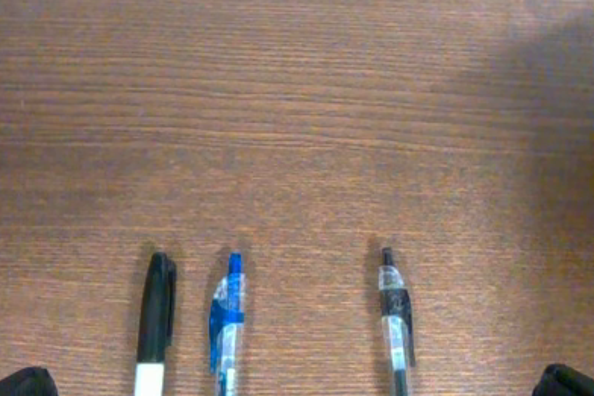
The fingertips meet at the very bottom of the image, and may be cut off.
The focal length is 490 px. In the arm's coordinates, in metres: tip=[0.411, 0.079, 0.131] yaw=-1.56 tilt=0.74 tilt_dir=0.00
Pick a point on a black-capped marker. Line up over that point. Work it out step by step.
Black-capped marker: pixel (153, 355)
Spot straight below the gripper: (296, 375)
Error right in the image: about -0.064 m
Error up in the image: about 0.008 m
Image right, in the arm's axes = (cos(yaw), sin(yaw)) = (cos(-1.56), sin(-1.56)) = (0.011, -1.000)
Image up, in the arm's axes = (-sin(yaw), cos(yaw)) = (1.000, 0.011)
Move = error right * image right + error up * image up = -0.064 * (0.011, -1.000) + 0.008 * (1.000, 0.011) = (0.007, 0.064) m
New position = tip + move = (0.411, 0.079) + (0.007, 0.064) = (0.418, 0.143) m
Length of the move = sqrt(0.007^2 + 0.064^2) = 0.064 m
Lined up before the move (within 0.02 m)? 0.064 >= 0.02, so no
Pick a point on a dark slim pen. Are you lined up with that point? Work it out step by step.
Dark slim pen: pixel (397, 348)
Spot straight below the gripper: (296, 375)
Error right in the image: about 0.047 m
Error up in the image: about 0.012 m
Image right, in the arm's axes = (cos(yaw), sin(yaw)) = (cos(-1.56), sin(-1.56)) = (0.011, -1.000)
Image up, in the arm's axes = (-sin(yaw), cos(yaw)) = (1.000, 0.011)
Move = error right * image right + error up * image up = 0.047 * (0.011, -1.000) + 0.012 * (1.000, 0.011) = (0.013, -0.047) m
New position = tip + move = (0.411, 0.079) + (0.013, -0.047) = (0.424, 0.032) m
Length of the move = sqrt(0.013^2 + (-0.047)^2) = 0.049 m
Lined up (within 0.02 m)? 0.049 >= 0.02, so no
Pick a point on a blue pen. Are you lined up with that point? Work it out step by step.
Blue pen: pixel (221, 370)
Spot straight below the gripper: (296, 375)
Error right in the image: about -0.033 m
Error up in the image: about 0.001 m
Image right, in the arm's axes = (cos(yaw), sin(yaw)) = (cos(-1.56), sin(-1.56)) = (0.011, -1.000)
Image up, in the arm's axes = (-sin(yaw), cos(yaw)) = (1.000, 0.011)
Move = error right * image right + error up * image up = -0.033 * (0.011, -1.000) + 0.001 * (1.000, 0.011) = (0.001, 0.033) m
New position = tip + move = (0.411, 0.079) + (0.001, 0.033) = (0.412, 0.112) m
Length of the move = sqrt(0.001^2 + 0.033^2) = 0.033 m
Lined up (within 0.02 m)? 0.033 >= 0.02, so no
